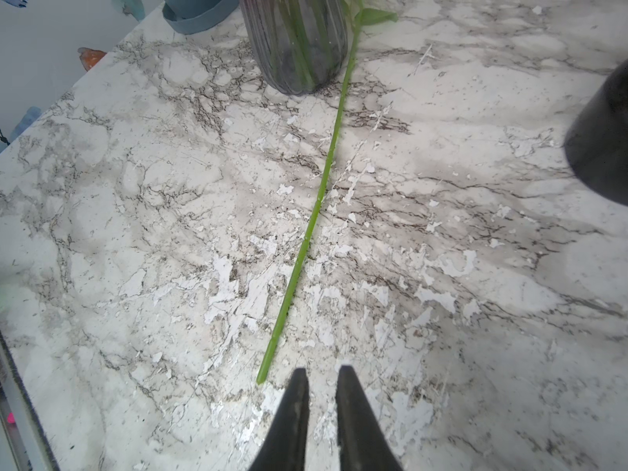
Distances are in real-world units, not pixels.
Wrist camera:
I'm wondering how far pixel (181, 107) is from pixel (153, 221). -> About 0.159m.
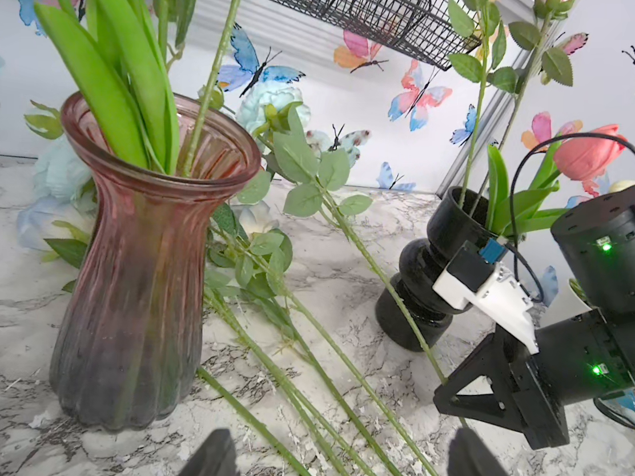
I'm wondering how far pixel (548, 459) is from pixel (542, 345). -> About 0.247m.
